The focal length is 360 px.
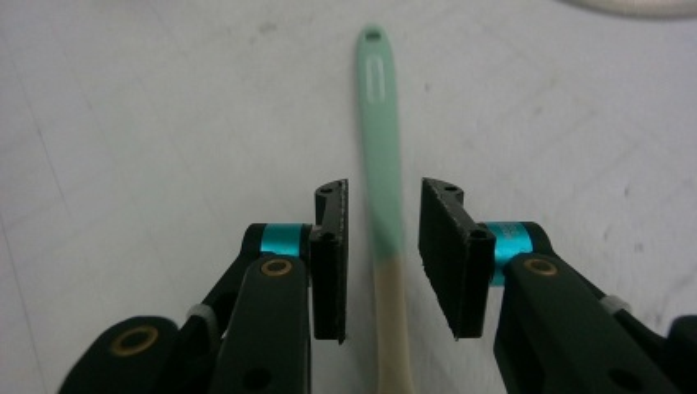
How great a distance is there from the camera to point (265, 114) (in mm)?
150

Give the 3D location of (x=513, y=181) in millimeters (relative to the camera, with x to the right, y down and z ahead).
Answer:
(59, -5, 128)

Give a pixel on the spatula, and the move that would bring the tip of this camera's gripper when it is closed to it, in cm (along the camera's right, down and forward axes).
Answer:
(378, 140), offset (0.3, -2.8, 2.7)

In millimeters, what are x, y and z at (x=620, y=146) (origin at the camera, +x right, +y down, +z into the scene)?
(100, -18, 130)

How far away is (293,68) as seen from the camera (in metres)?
0.159

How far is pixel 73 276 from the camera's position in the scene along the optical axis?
127mm

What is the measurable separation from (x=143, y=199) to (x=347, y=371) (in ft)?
0.325

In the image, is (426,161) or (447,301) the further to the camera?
(426,161)

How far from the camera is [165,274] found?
0.407 ft

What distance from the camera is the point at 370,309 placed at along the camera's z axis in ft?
0.373

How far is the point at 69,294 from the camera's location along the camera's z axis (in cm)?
12.4

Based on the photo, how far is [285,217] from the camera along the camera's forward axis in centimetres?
13.0

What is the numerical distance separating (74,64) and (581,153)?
227mm

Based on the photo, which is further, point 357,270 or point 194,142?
point 194,142

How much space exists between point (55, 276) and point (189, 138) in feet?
0.227

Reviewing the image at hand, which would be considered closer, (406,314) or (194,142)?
(406,314)

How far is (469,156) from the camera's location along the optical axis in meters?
0.133
